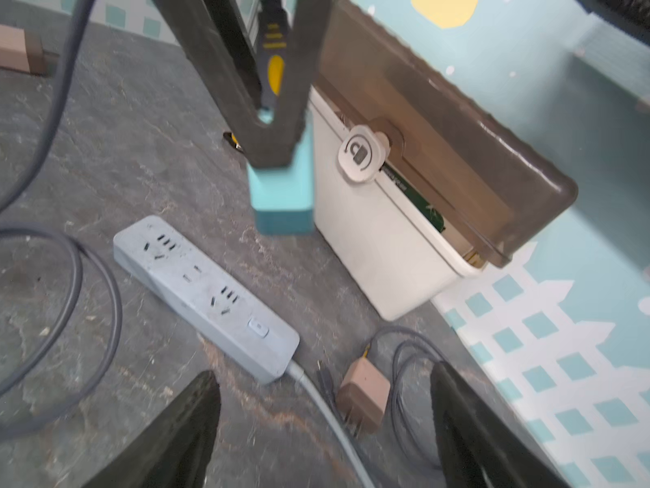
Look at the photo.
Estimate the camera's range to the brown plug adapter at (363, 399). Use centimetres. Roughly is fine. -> about 26cm
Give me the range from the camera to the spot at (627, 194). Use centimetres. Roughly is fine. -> about 32cm
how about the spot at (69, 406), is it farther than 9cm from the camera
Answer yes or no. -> yes
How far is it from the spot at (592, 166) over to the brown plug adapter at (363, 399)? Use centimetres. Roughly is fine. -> about 37cm
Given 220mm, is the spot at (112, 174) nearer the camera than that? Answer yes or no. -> no
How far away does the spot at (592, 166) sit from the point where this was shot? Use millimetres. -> about 334mm
